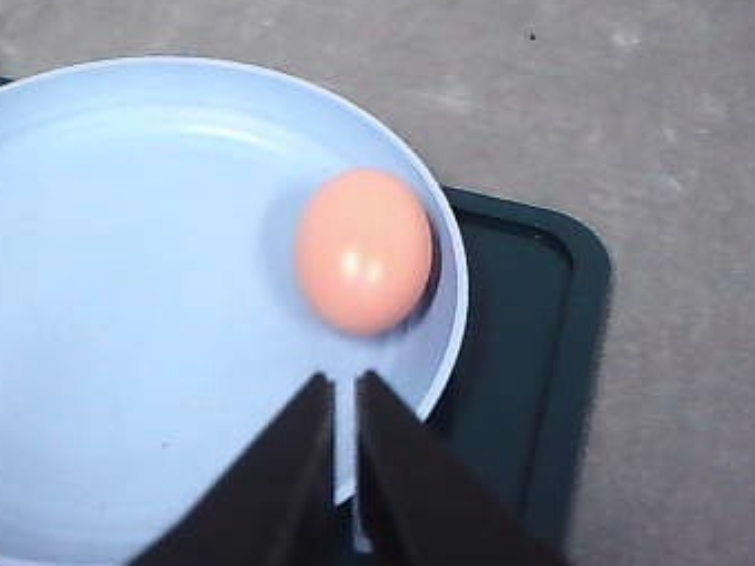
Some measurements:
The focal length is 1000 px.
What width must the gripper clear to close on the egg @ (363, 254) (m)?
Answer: 0.041
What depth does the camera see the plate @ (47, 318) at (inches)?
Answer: 12.5
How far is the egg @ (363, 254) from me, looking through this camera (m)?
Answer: 0.293
